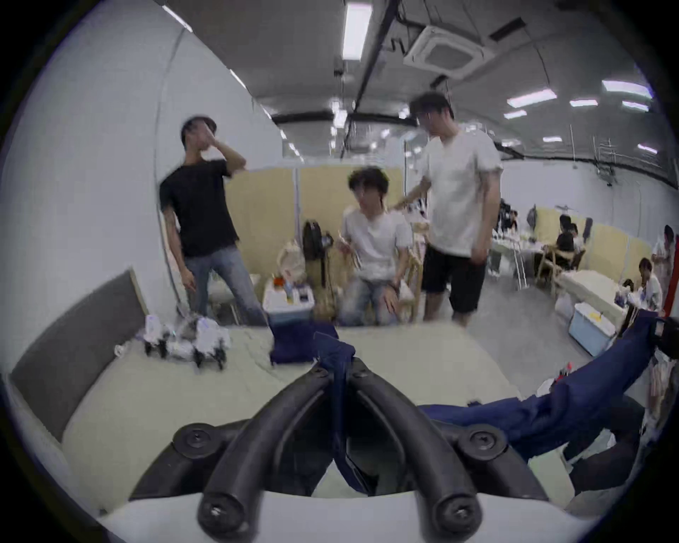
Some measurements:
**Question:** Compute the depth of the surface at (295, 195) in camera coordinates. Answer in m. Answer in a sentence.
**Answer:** Its depth is about 1.73 m.

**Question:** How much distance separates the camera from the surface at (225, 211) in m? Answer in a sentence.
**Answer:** Its depth is about 1.07 m.

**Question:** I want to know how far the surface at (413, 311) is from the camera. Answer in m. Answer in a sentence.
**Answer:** The surface at (413, 311) sits about 1.38 m away.

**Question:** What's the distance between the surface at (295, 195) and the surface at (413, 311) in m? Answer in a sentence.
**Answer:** That's roughly 1.42 m.

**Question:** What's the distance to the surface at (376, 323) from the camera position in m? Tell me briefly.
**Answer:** Depth: 1.23 m.

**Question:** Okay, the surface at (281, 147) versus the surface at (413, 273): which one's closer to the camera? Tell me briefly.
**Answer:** The surface at (413, 273), I think.

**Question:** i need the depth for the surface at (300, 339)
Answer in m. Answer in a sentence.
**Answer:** It's 0.84 m away.

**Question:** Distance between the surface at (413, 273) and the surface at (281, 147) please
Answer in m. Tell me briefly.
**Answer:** Around 5.40 m.

